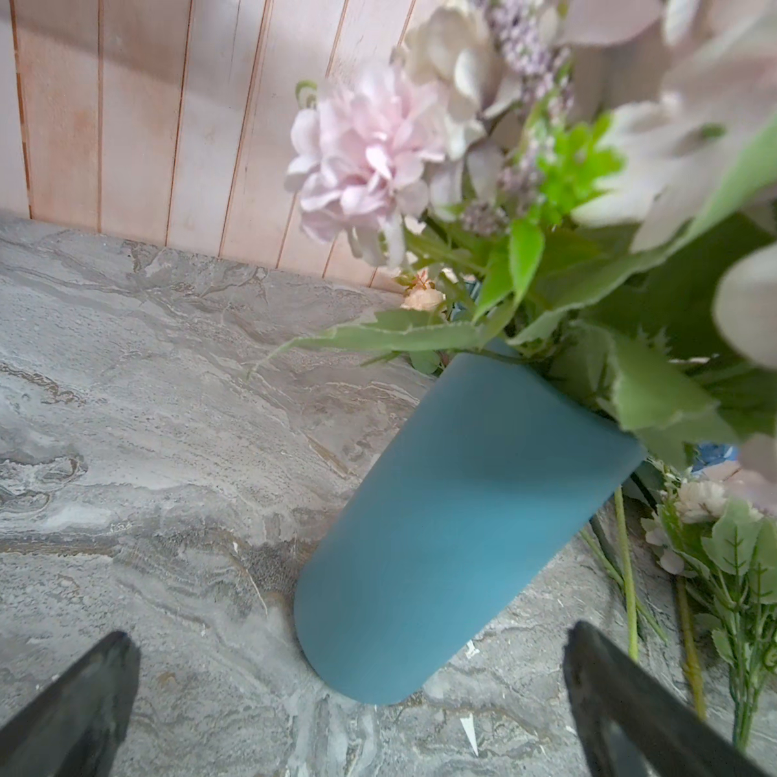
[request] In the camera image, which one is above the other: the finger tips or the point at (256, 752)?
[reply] The finger tips
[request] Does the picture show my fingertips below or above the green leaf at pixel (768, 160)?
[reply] Below
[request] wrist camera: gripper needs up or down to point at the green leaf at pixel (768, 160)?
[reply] up
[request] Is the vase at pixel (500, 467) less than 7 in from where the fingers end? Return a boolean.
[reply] True
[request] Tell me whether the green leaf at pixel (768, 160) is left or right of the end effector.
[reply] right
